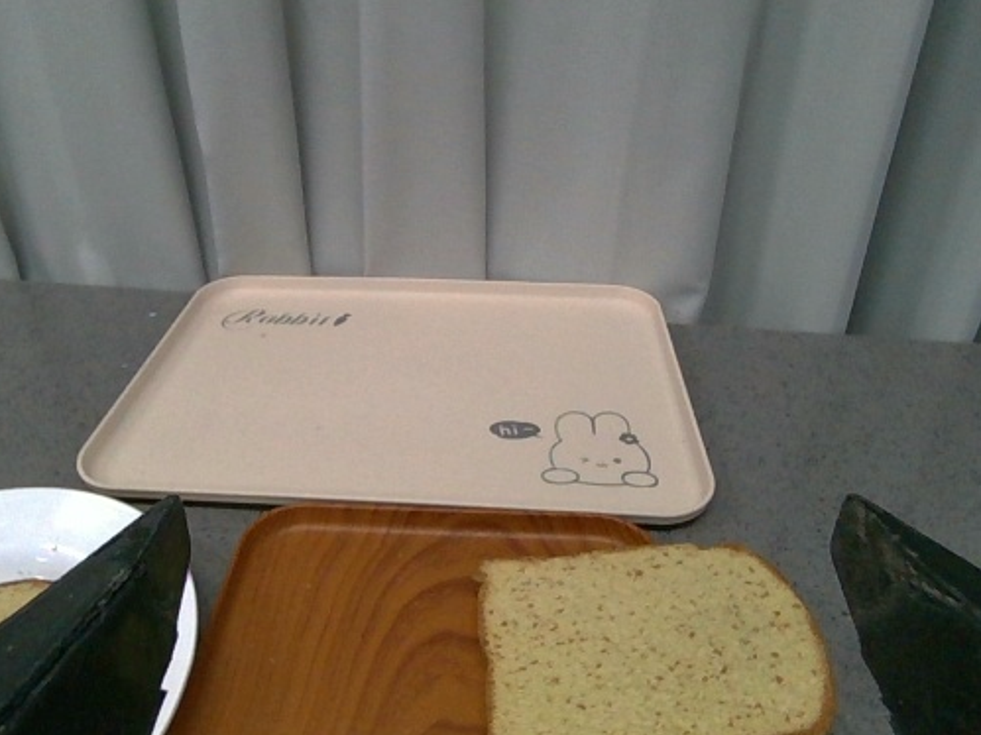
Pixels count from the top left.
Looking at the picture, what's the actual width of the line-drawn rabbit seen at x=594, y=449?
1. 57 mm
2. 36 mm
1
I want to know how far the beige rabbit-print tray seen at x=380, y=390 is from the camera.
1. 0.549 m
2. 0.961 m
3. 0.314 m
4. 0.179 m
1
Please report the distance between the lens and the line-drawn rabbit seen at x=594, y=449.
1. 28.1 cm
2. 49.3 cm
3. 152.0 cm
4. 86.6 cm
2
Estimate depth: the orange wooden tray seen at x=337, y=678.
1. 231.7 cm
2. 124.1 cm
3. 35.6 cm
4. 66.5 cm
3
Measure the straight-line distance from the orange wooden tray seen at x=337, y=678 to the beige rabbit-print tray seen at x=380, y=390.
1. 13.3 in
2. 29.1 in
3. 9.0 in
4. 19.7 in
3
